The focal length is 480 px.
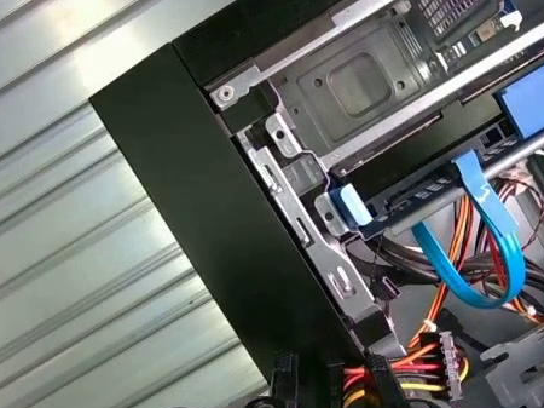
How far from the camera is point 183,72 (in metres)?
0.165

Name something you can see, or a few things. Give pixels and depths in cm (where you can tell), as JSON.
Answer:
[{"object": "blue data cable", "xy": [510, 257]}, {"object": "disk", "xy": [348, 210], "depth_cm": 17.5}]

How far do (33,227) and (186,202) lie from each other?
237mm

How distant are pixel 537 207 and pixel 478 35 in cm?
14.1

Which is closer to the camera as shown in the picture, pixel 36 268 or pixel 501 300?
pixel 501 300

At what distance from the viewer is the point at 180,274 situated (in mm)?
354

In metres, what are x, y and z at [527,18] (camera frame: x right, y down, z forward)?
(0.109, -0.079, 0.193)

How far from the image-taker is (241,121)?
6.70 inches

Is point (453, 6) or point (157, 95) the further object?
point (453, 6)

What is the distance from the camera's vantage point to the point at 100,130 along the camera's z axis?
13.79 inches

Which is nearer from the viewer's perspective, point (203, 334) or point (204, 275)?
point (204, 275)

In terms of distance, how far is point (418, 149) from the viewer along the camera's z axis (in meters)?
0.181

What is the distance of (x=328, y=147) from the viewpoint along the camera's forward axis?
1.086 feet

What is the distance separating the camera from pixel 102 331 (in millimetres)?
362

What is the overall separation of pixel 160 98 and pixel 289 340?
9.6 centimetres

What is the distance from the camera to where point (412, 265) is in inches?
10.39

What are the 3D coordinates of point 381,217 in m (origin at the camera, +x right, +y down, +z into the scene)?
(0.043, 0.005, 0.185)

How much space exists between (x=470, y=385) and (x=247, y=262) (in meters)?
0.223
